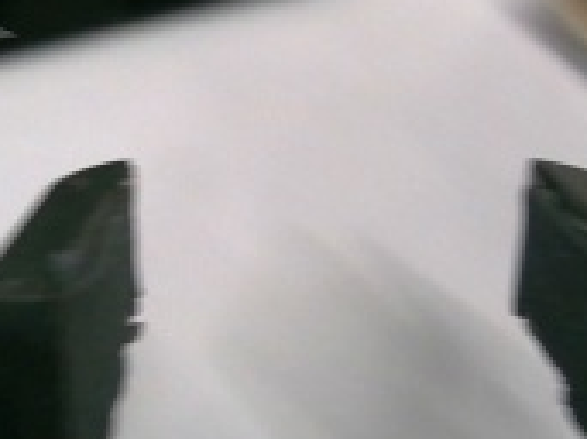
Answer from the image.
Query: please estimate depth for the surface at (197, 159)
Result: That's 14.9 cm.
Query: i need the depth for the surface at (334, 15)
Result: Roughly 16.6 cm from the viewpoint.
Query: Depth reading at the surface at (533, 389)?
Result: 13.1 cm or so.
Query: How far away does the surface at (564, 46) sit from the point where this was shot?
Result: The surface at (564, 46) sits about 16.2 cm away.
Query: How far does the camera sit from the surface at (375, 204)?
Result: That's 14.6 cm.
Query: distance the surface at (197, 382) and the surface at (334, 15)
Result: Best guess: 8.6 cm.
